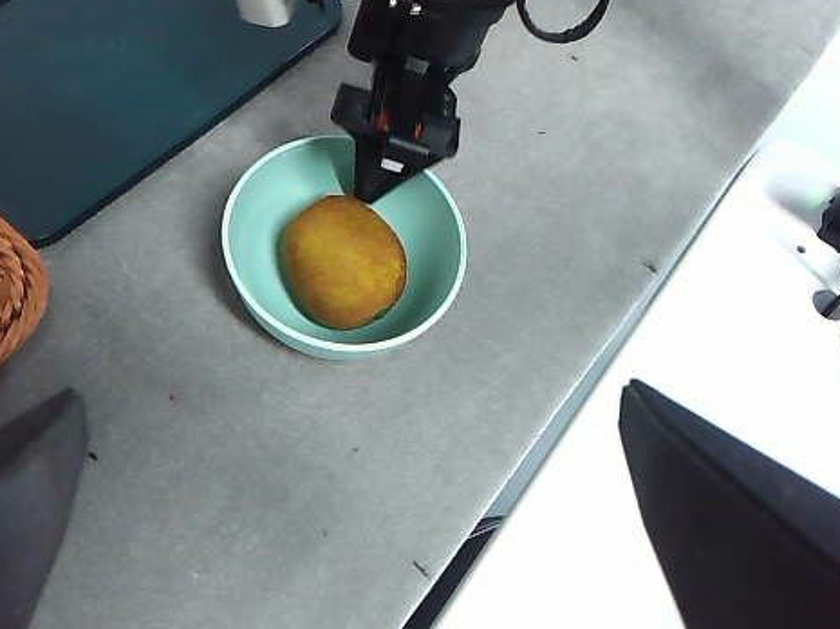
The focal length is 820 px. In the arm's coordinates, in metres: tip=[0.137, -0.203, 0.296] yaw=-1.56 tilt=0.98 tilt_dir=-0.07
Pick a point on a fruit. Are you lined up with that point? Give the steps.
Fruit: at (340, 261)
Where the gripper would land, going straight down: below the picture
Offset right in the picture ≈ 0.017 m
Offset up in the picture ≈ 0.170 m
Picture right, in the arm's axes = (cos(yaw), sin(yaw)) = (cos(-1.56), sin(-1.56)) = (0.011, -1.000)
Picture up, in the arm's axes = (-sin(yaw), cos(yaw)) = (1.000, 0.011)
Move = offset right × picture right + offset up × picture up = 0.017 × (0.011, -1.000) + 0.170 × (1.000, 0.011) = (0.170, -0.015) m
Target = tip + move = (0.137, -0.203) + (0.170, -0.015) = (0.307, -0.218) m
Length of the move = √(0.170² + (-0.015)²) = 0.171 m
Lined up (within 0.02 m)? 0.171 ≥ 0.02, so no
